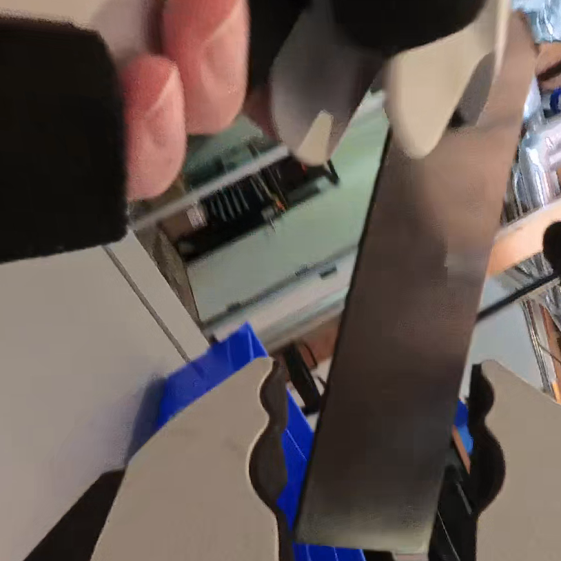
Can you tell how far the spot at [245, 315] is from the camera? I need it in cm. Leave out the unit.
466.2
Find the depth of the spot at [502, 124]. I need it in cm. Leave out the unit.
18.7
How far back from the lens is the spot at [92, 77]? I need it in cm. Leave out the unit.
8.4
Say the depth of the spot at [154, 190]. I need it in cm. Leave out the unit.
10.1
